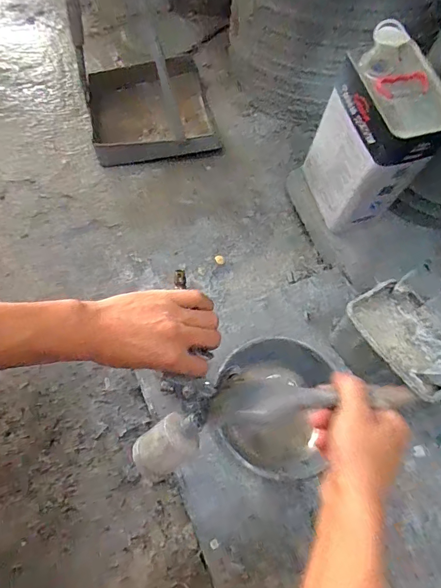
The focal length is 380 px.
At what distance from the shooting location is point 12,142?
0.86 m

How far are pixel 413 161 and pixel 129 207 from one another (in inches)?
20.80

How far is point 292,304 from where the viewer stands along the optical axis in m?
0.63

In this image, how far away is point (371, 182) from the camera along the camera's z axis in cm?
55.4

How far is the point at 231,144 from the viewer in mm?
862

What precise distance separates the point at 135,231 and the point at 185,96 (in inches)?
14.14

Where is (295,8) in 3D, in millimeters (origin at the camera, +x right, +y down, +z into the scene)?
(136, -517, 663)

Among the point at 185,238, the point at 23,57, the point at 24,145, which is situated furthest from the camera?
the point at 23,57

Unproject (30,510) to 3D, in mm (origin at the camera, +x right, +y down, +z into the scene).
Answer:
(-266, 302, 541)

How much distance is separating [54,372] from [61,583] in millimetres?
285

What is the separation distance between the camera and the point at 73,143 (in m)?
0.85

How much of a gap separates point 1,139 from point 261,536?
0.94 metres

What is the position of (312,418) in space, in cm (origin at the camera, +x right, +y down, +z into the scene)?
(8.4, 11.3, 34.7)

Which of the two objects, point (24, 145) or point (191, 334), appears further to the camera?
point (24, 145)

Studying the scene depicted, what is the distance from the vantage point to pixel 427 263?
0.68 m

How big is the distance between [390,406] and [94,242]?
23.85 inches

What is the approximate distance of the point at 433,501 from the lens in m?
0.50

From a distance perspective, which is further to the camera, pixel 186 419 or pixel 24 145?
pixel 24 145

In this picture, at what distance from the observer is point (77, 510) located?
542 millimetres

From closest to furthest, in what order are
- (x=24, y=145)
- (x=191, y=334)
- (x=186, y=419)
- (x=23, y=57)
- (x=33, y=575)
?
1. (x=191, y=334)
2. (x=186, y=419)
3. (x=33, y=575)
4. (x=24, y=145)
5. (x=23, y=57)

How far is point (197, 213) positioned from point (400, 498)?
594 mm

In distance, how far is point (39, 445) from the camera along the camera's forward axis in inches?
22.95

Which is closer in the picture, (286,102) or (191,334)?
(191,334)
